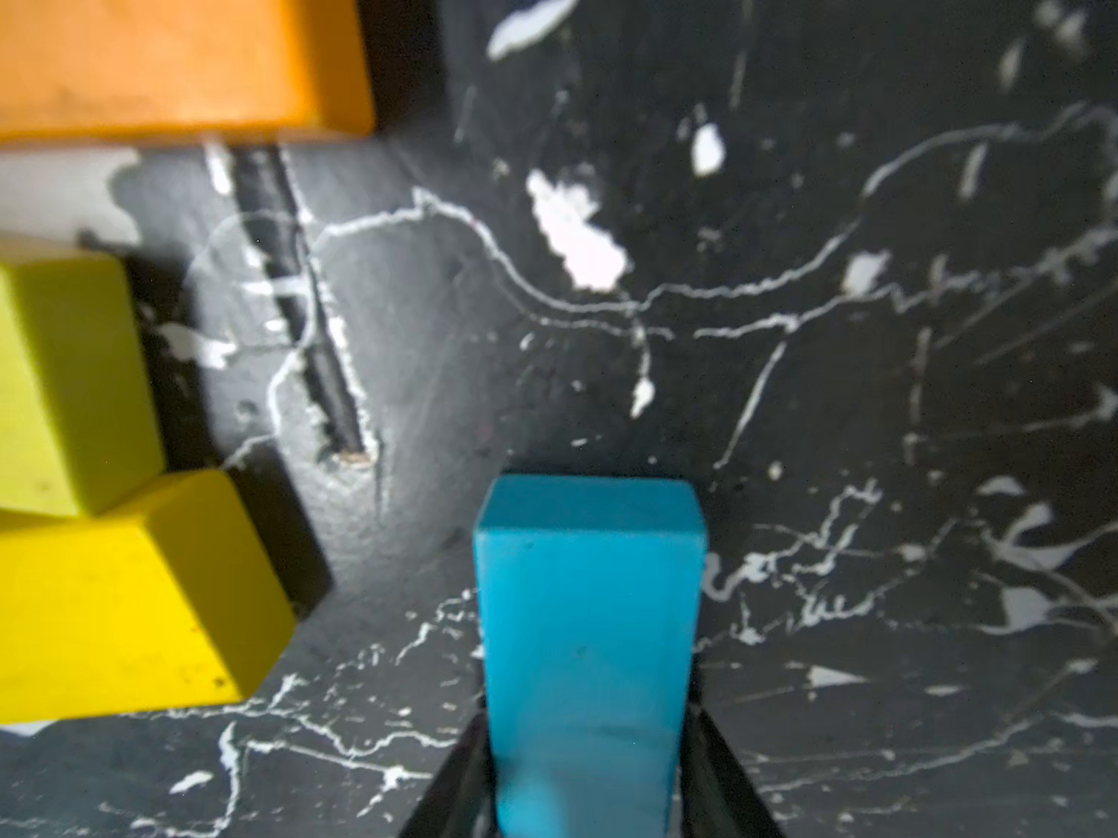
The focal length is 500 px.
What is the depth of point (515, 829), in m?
0.083
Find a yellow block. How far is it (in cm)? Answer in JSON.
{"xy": [129, 609], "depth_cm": 6.5}
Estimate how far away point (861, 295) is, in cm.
6.3
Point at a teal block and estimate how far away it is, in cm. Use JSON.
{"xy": [589, 551], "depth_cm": 6.3}
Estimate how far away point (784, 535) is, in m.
0.078
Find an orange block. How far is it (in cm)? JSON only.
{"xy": [10, 69], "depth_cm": 4.4}
